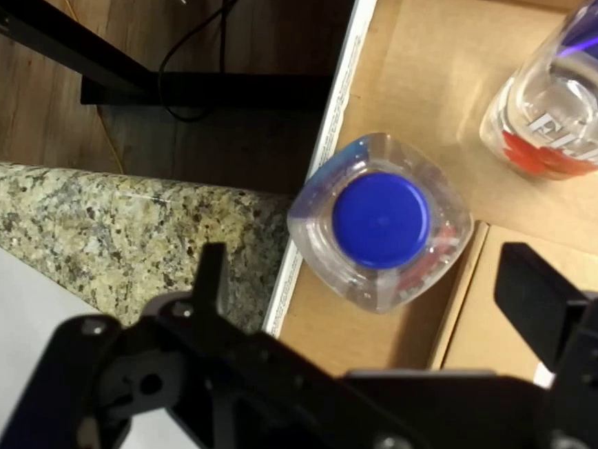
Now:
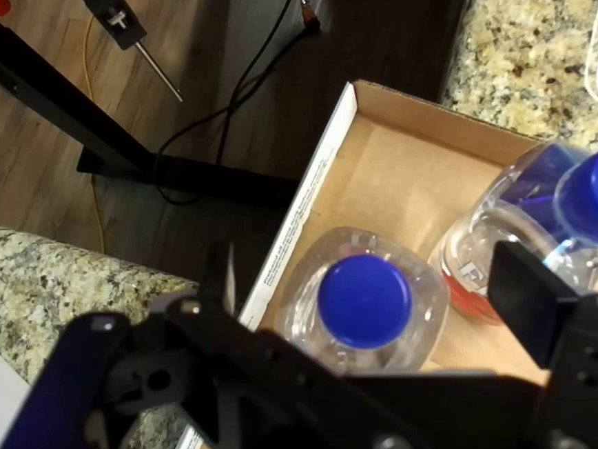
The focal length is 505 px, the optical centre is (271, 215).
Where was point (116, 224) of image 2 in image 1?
[131, 152]
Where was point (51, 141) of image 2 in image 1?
[47, 77]
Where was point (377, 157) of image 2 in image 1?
[413, 24]
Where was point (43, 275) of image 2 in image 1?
[88, 207]
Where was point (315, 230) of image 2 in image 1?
[356, 114]
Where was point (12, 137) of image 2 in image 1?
[7, 81]
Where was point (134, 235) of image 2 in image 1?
[152, 160]
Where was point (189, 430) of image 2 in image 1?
[266, 328]
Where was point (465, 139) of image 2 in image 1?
out of view
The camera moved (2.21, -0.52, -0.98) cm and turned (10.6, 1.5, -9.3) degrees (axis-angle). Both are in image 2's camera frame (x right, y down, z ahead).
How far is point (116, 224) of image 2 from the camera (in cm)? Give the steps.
Same point in image 1: (131, 152)
Lens distortion: small
Without the rotation = (131, 152) rotated by (-10.6, -1.5, 9.3) degrees = (123, 222)
Disparity in x = 123 - 116 = 7 px, too small to triangulate
Estimated depth ≈ 131.8 cm
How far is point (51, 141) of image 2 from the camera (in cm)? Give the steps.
Same point in image 1: (47, 77)
Lens distortion: small
Without the rotation = (47, 77) rotated by (-10.6, -1.5, 9.3) degrees = (57, 138)
Disparity in x = 57 - 51 = 6 px, too small to triangulate
Estimated depth ≈ 140.9 cm
